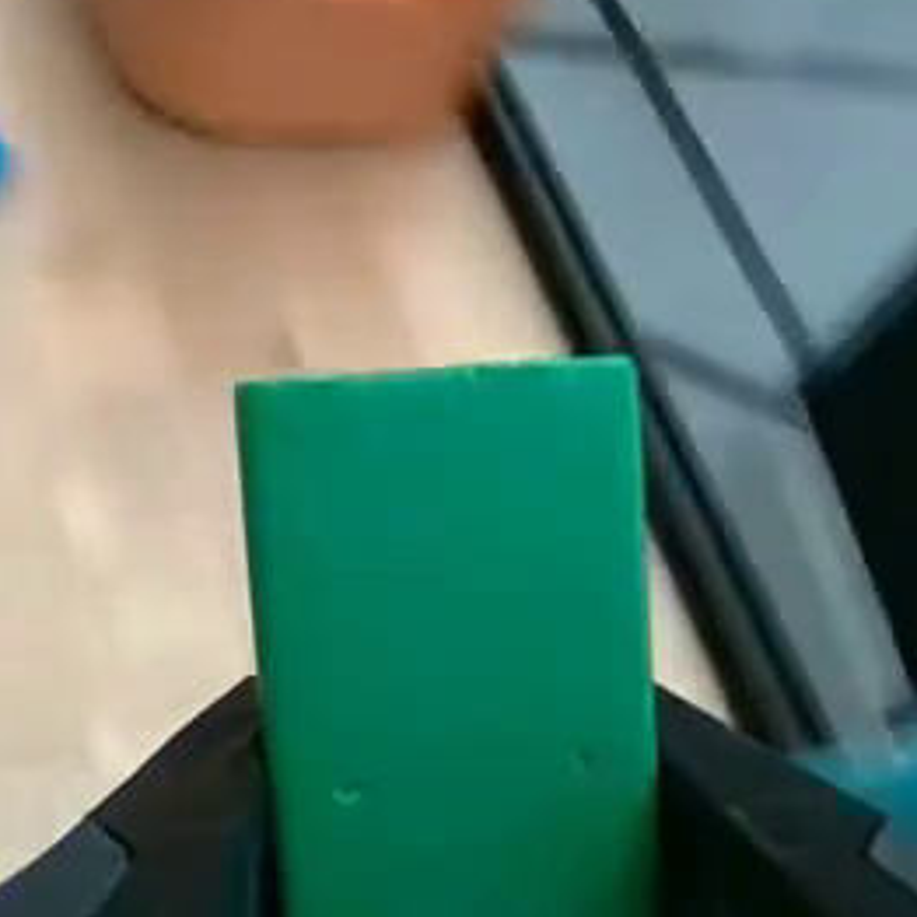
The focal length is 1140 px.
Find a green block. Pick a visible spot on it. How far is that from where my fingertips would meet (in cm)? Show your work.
Where the fingertips would meet: at (450, 720), depth ≈ 10.9 cm
Green block: at (446, 484), depth ≈ 8.3 cm
Forward = object depth - fingertip depth = 8.3 - 10.9 = -2.6 cm
Right of the fingertips ≈ -0.3 cm
Down from the fingertips ≈ -2.2 cm
Distance = sqrt(forward^2 + right^2 + down^2) = sqrt((-2.6)^2 + (-0.3)^2 + (-2.2)^2) = 3.4 cm
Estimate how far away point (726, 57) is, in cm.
218.5
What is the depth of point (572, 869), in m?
0.085
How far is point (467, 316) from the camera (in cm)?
44.2
